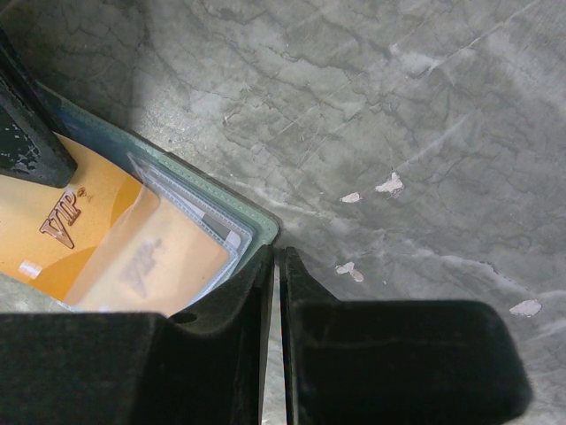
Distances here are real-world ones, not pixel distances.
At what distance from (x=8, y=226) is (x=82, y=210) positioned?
0.035 m

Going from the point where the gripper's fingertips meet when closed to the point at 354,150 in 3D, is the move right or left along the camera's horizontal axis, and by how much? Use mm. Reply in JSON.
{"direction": "right", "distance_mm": 27}

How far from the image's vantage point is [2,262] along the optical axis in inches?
6.27

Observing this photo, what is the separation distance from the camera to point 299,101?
0.421ft

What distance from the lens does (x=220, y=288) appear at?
0.321 ft

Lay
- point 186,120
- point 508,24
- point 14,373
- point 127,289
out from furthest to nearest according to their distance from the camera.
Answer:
point 127,289
point 186,120
point 508,24
point 14,373

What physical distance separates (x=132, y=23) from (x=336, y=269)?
0.126 metres

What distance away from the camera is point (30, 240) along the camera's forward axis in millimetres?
154

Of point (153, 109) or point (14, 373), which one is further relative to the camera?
point (153, 109)

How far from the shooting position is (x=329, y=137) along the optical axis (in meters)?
0.131

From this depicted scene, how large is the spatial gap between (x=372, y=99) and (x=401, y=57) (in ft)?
0.053

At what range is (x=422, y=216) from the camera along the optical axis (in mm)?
136

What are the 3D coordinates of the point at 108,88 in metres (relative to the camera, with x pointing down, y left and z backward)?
(-0.049, 0.074, -0.140)

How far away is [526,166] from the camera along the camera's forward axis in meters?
0.122

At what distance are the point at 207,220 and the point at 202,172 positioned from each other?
0.81 inches

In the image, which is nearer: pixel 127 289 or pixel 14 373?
pixel 14 373

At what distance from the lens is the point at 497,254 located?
13.6 centimetres

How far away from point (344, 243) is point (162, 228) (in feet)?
0.259

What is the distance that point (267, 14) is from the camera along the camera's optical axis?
0.120 m

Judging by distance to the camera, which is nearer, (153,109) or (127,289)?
(153,109)

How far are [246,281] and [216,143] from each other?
6.3 centimetres

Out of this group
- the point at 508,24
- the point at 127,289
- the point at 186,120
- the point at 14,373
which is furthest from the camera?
the point at 127,289

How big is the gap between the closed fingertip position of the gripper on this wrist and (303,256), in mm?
10

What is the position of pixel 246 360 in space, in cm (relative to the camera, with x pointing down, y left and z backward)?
(3.0, 0.9, -6.9)

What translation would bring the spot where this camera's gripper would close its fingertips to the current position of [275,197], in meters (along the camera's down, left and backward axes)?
(-0.022, 0.003, 0.006)

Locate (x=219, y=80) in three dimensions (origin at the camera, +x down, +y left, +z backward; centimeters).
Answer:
(-4.9, 2.6, -13.1)

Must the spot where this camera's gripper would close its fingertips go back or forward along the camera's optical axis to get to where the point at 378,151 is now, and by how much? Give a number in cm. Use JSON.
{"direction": "back", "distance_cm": 2.0}
